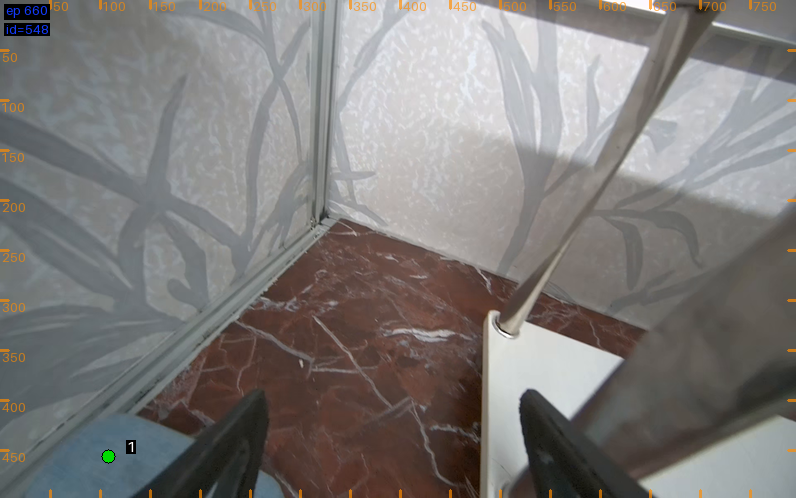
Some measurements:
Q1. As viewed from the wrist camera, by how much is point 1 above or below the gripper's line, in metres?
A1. Looks like 0.114 m down.

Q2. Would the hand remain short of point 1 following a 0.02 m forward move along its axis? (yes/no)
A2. Yes

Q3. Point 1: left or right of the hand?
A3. For point 1, it's left.

